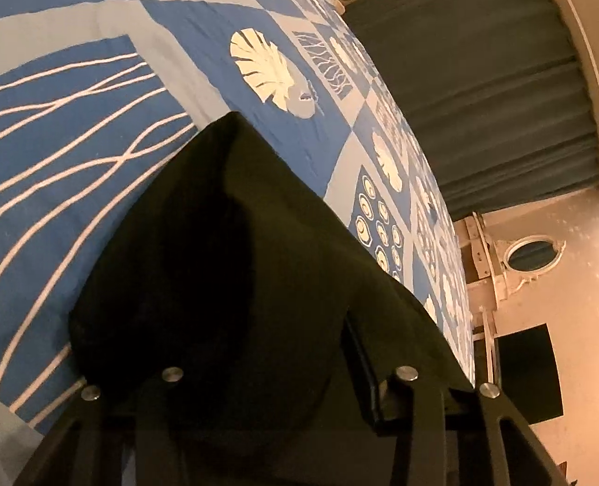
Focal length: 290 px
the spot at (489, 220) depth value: 116.2 inches
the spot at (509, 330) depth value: 77.5 inches
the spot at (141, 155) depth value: 4.4 inches
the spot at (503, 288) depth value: 88.7 inches
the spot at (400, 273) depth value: 14.6 inches
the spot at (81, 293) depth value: 2.9 inches
